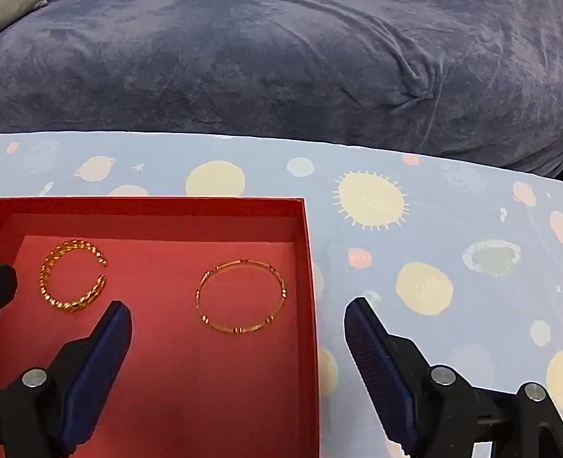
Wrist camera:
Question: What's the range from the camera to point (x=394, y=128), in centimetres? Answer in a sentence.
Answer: Point (x=394, y=128) has a depth from the camera of 75.6 centimetres.

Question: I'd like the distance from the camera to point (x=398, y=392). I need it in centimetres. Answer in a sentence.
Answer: The z-distance from the camera to point (x=398, y=392) is 7.9 centimetres.

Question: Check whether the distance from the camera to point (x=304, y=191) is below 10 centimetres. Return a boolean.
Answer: false

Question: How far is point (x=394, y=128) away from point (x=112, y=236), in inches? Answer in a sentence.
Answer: Going straight from point (x=394, y=128) to point (x=112, y=236) covers 26.9 inches.

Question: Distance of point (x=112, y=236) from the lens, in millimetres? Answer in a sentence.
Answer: Point (x=112, y=236) sits 250 millimetres from the camera.

